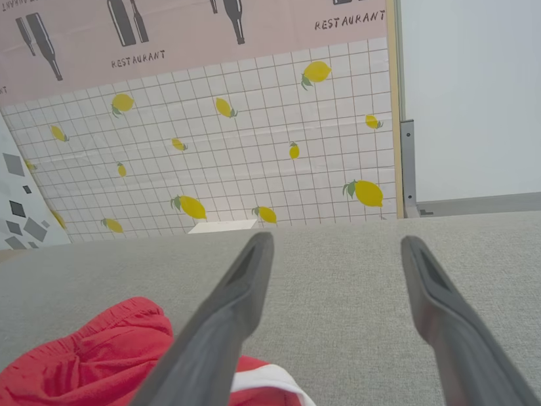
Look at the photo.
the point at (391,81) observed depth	31.1 inches
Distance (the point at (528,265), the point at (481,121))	29.0 inches
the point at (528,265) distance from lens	11.4 inches
